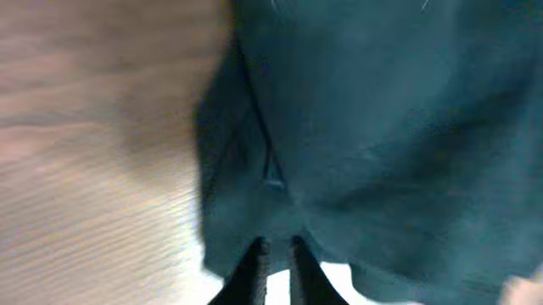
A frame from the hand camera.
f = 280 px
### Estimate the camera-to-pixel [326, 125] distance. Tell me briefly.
The camera sees pixel [326, 125] at a depth of 14.2cm.

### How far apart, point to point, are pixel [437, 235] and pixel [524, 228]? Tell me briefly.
The actual distance between pixel [437, 235] and pixel [524, 228] is close to 6.4cm.

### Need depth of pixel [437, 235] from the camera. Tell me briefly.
Pixel [437, 235] appears at a camera distance of 16.7cm.

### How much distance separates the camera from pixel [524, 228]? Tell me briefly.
From the lens, pixel [524, 228] is about 17.8cm away.

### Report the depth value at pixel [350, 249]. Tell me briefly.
Pixel [350, 249] lies at roughly 15.6cm from the camera.

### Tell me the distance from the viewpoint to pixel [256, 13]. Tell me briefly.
Pixel [256, 13] sits 13.4cm from the camera.

